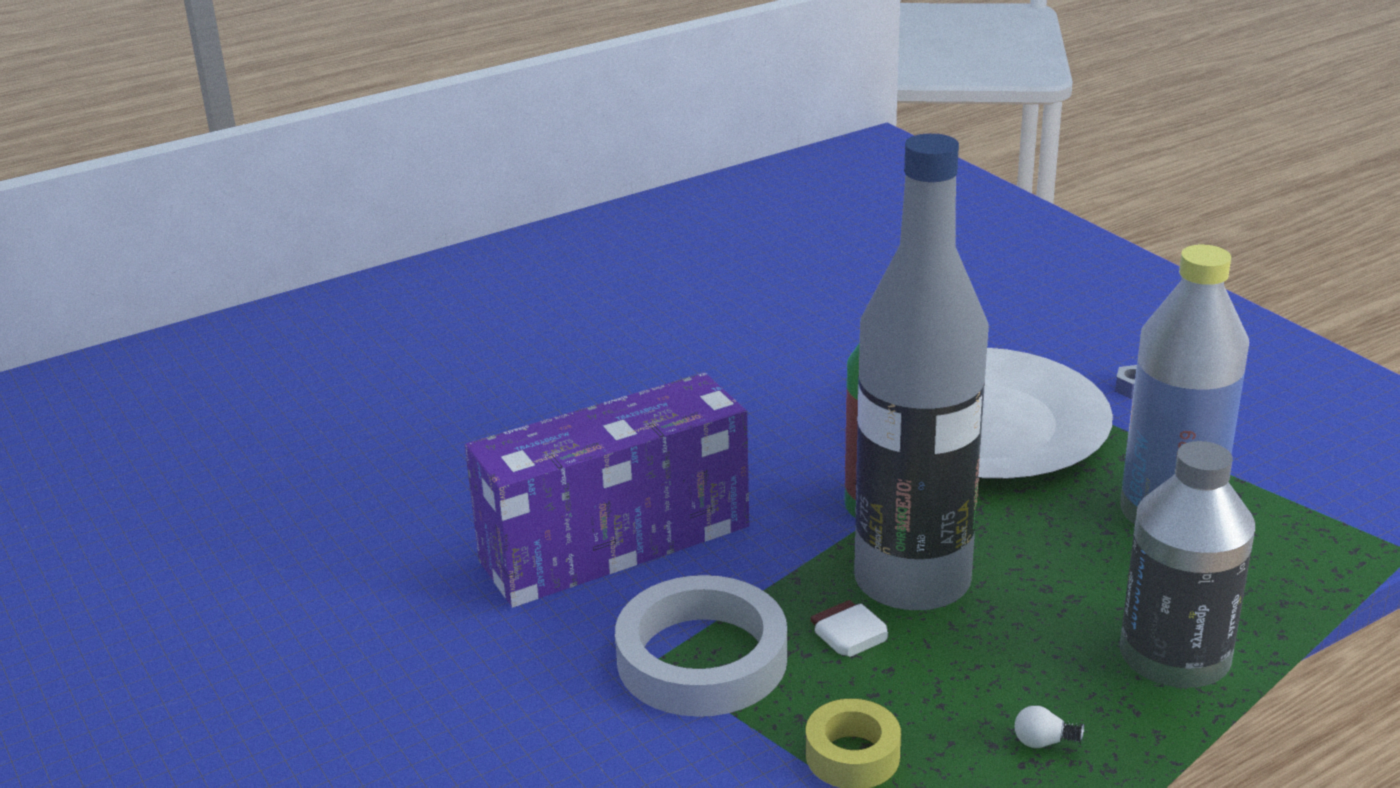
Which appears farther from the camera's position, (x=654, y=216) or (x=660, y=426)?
(x=654, y=216)

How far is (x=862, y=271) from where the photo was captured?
4.793 feet

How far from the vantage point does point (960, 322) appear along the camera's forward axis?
96.1cm

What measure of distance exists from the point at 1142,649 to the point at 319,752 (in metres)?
0.486

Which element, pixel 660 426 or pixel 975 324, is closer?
pixel 975 324

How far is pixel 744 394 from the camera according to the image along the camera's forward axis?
1288mm

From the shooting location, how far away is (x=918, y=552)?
3.382 ft

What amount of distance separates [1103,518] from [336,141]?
2.368 feet

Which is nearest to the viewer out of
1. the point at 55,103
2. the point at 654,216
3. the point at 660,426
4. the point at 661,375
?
the point at 660,426

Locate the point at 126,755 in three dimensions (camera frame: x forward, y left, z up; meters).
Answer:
(0.963, 0.332, -0.209)

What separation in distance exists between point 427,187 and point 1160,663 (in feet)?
2.639

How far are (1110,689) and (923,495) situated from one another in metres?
0.158

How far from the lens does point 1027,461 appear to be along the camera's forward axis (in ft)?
3.859

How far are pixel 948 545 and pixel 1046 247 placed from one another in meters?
0.533

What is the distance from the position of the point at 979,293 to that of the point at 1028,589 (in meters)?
0.410

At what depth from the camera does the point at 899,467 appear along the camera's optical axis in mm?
1002

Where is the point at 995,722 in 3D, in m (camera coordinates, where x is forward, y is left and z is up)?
(0.964, -0.171, -0.190)

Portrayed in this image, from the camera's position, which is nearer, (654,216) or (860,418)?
(860,418)

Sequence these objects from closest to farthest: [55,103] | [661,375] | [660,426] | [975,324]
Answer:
[975,324] < [660,426] < [661,375] < [55,103]

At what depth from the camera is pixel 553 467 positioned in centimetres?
103.7

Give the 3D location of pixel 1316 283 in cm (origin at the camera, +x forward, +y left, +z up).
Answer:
(298.4, -110.6, 19.8)

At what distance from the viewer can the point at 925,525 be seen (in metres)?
1.020

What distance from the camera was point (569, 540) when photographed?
106.6 cm
